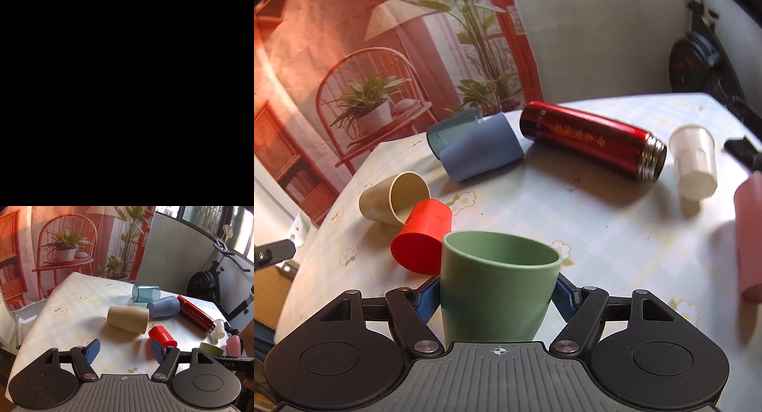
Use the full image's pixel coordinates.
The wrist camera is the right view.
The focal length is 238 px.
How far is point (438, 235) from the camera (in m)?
0.23
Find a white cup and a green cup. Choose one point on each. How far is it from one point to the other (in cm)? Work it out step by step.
White cup: at (693, 163), depth ≈ 17.6 cm
Green cup: at (495, 285), depth ≈ 9.4 cm
Offset in the image plane ≈ 22.1 cm
Depth offset = 17.6 - 9.4 = 8.2 cm
Distance = sqrt(offset in the image plane^2 + depth offset^2) = sqrt(22.1^2 + 8.2^2) = 23.6 cm
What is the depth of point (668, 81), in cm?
97.0
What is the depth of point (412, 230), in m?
0.22
